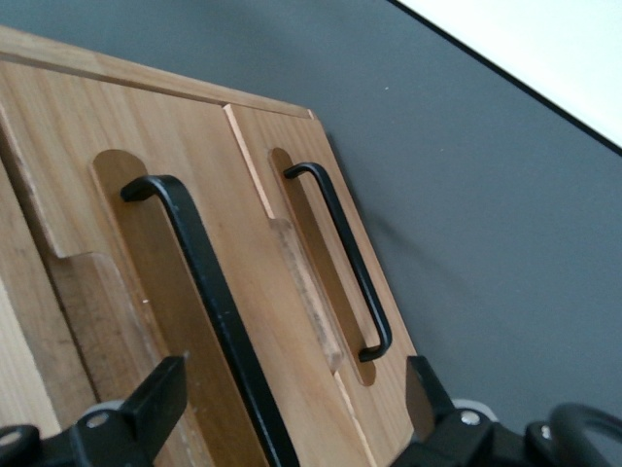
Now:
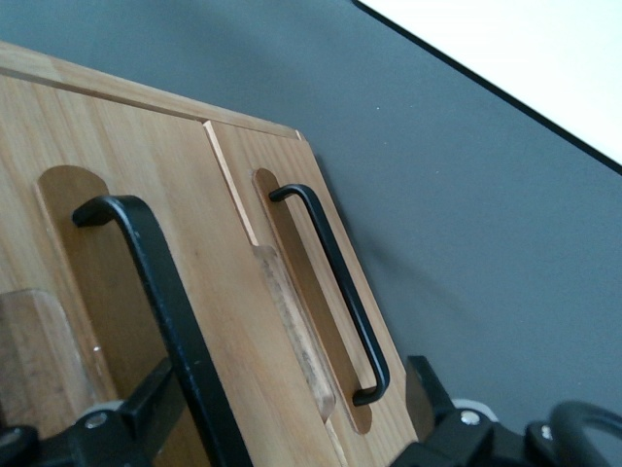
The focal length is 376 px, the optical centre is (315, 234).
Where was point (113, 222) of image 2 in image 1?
[153, 197]
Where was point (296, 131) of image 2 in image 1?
[309, 111]
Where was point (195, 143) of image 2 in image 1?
[217, 125]
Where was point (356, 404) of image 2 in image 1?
[361, 360]
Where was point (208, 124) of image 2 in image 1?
[228, 107]
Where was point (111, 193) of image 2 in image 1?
[149, 172]
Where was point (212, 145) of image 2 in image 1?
[231, 127]
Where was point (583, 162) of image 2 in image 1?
[581, 141]
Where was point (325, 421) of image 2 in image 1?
[333, 373]
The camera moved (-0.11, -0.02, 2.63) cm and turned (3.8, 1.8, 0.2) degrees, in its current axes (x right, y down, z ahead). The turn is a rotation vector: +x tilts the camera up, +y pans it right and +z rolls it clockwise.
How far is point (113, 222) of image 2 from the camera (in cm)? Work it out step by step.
Same point in image 1: (153, 197)
Lens distortion: small
Without the rotation = (153, 197) rotated by (-3.8, -1.8, -0.2) degrees = (139, 222)
Parallax in x = 139 − 113 = 26 px
Pixels from centre = 139 − 315 = -176 px
Depth = (focal length × move right − pixels from centre × move ahead) ÷ parallax = (376 × (-0.11) − (-176) × 2.63) ÷ 26 = (-41.36 − (-462.88)) ÷ 26 = 421.52 ÷ 26 = 16.2 cm
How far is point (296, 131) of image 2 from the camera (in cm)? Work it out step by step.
Same point in image 1: (309, 111)
Lens distortion: small
Without the rotation = (309, 111) rotated by (-3.8, -1.8, -0.2) degrees = (297, 138)
Parallax in y = 138 − 131 = 7 px, too small to triangulate
Depth ≈ 39.0 cm
